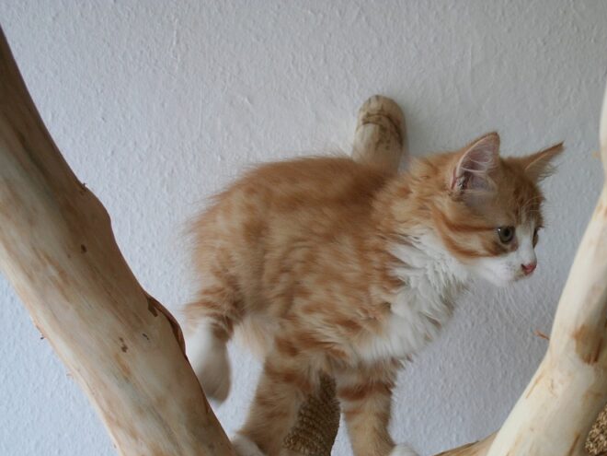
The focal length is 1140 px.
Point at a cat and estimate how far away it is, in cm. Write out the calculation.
Position in the image: (352, 280)
Endpoints: (202, 385), (561, 145)
Apparent size = √((561 - 202)² + (385 - 145)²) = 432 px
Real size ≈ 29.5 cm
Distance = focal length × real size / apparent size = 1140 × 29.5 / 432 = 77.8 cm
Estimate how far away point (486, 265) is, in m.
0.782
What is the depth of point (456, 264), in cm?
78.2
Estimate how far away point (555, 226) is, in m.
1.000
